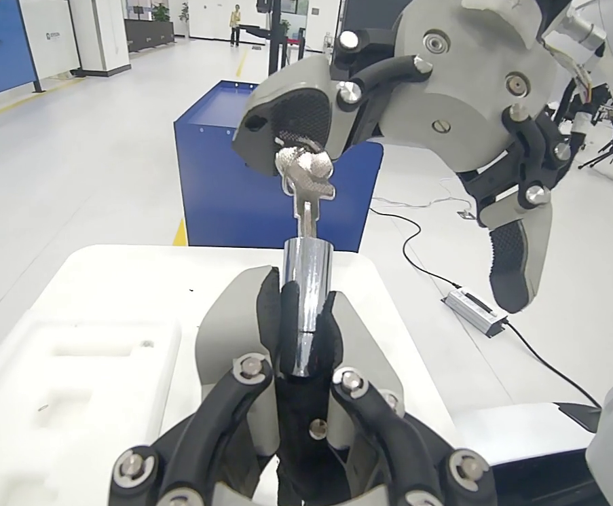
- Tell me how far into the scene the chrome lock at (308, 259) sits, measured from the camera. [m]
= 0.118
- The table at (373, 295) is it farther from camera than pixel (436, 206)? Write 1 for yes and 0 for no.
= 0
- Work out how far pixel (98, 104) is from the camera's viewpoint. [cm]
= 394.3
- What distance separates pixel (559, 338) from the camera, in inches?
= 59.3
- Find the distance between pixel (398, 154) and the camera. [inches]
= 145.2
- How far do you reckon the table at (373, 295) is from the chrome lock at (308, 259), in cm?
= 50.7
